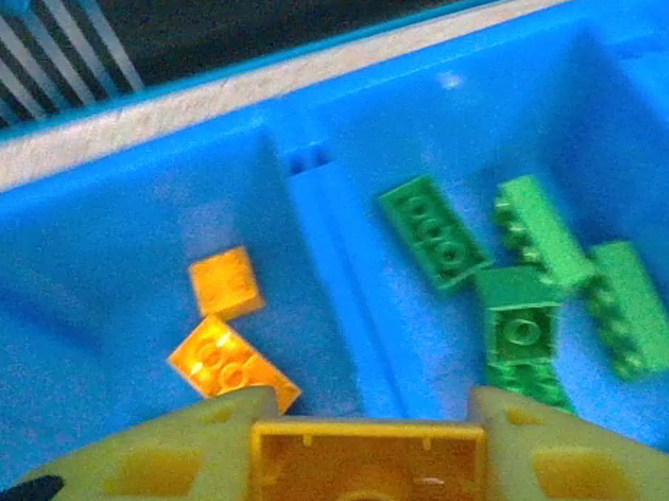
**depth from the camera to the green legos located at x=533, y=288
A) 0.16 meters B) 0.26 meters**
B

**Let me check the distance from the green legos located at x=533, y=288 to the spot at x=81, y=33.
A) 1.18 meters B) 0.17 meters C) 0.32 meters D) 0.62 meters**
C

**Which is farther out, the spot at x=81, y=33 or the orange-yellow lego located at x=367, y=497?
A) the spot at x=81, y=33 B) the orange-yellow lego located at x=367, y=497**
A

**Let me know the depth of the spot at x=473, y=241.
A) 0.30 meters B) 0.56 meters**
A

